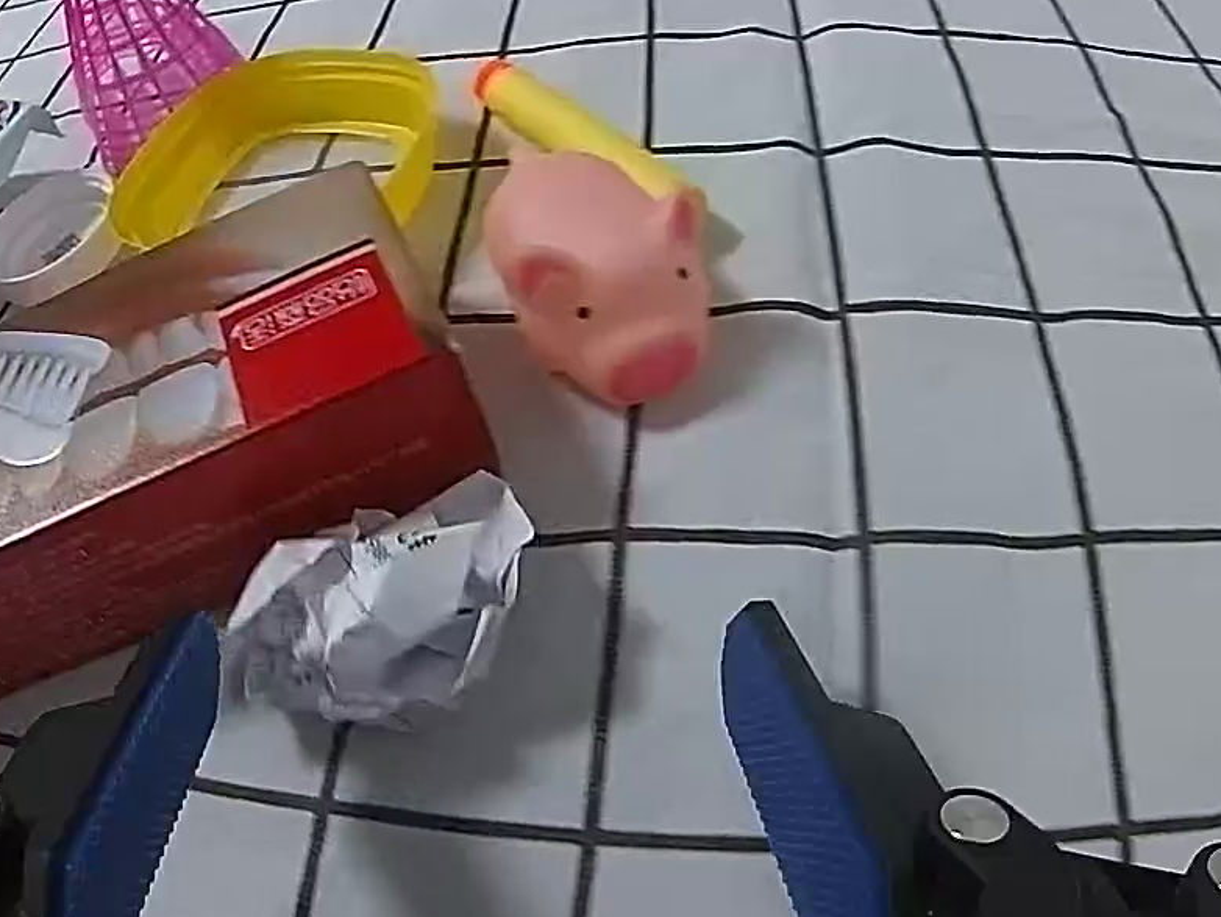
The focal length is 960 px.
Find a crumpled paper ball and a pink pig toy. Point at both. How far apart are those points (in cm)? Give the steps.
Crumpled paper ball: pixel (378, 616), depth ≈ 12.6 cm
Pink pig toy: pixel (603, 289), depth ≈ 14.8 cm
Gap across the image ≈ 5.7 cm
Depth gap = 14.8 - 12.6 = 2.2 cm
Total distance = sqrt(gap across the image^2 + depth gap^2) = sqrt(5.7^2 + 2.2^2) = 6.1 cm
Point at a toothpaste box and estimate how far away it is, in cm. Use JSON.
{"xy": [28, 522], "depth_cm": 13.1}
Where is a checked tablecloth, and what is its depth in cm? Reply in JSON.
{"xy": [1009, 272], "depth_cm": 16.3}
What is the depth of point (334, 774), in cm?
13.5
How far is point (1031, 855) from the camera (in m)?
0.07
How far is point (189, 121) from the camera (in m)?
0.22
